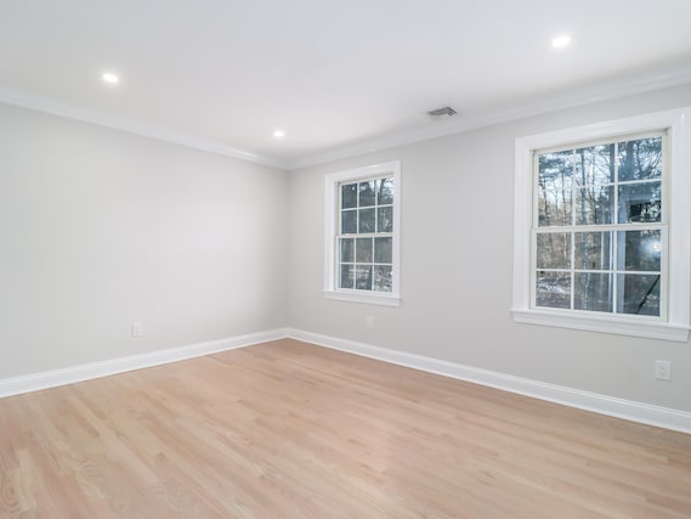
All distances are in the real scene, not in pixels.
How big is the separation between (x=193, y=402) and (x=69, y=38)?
8.89ft

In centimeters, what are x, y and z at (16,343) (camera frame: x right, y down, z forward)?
(-284, 72, 315)

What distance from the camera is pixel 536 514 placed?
1746mm

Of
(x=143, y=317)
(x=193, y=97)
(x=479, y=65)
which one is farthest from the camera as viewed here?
(x=143, y=317)

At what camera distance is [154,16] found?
6.95 feet

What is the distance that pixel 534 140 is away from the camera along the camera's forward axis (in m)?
3.29

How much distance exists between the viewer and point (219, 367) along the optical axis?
12.9 ft

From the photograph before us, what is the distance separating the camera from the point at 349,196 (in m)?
4.91

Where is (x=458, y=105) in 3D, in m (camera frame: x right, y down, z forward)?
(1.02, -1.40, 3.35)

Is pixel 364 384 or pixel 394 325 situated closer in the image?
pixel 364 384

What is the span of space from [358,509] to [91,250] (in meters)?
3.33

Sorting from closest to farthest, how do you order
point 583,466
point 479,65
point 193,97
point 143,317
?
point 583,466
point 479,65
point 193,97
point 143,317

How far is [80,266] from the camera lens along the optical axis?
11.4 ft

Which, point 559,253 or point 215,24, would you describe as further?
point 559,253

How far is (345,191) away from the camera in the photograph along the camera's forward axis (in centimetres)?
495

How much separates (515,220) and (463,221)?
1.63 feet

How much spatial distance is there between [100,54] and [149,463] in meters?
2.68

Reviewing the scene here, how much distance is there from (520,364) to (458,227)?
139 cm

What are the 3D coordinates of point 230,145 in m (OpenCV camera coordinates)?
(-1.43, -1.41, 4.55)

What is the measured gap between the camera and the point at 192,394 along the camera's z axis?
125 inches

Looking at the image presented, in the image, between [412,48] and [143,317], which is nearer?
[412,48]

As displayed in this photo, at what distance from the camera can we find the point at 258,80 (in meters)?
2.91

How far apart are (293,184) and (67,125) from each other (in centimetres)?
269
